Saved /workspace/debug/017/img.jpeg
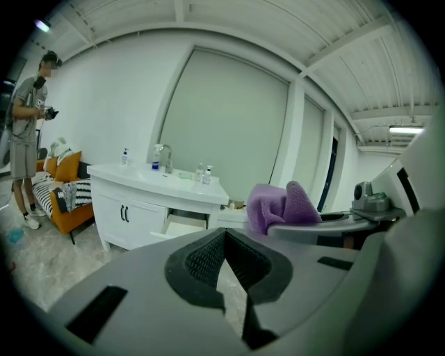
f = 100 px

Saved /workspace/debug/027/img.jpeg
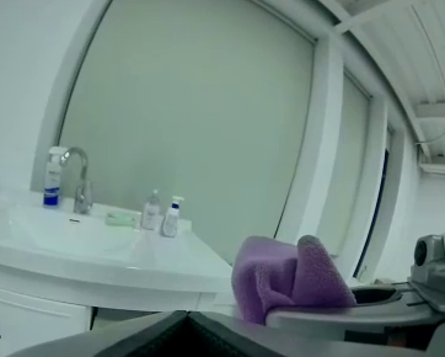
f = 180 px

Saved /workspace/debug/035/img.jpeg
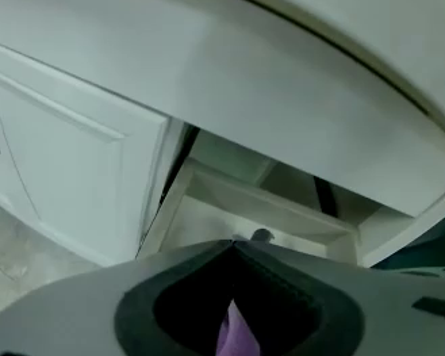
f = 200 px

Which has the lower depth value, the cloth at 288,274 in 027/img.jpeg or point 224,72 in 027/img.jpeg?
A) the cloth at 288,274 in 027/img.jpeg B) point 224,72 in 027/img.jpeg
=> A)
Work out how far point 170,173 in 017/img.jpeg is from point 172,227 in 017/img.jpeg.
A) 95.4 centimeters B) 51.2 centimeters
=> B)
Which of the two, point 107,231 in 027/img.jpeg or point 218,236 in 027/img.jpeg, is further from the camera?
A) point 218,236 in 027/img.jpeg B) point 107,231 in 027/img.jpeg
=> A)
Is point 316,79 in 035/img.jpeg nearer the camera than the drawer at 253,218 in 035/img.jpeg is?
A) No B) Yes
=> B)
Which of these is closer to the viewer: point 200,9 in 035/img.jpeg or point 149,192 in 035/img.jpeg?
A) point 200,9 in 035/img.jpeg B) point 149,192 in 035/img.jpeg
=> A)
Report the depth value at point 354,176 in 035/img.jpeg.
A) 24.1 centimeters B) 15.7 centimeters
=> B)
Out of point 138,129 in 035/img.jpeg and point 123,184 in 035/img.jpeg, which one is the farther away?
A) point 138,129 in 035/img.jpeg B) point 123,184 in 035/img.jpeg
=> B)
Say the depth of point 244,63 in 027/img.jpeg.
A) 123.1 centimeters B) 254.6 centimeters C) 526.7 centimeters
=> A)
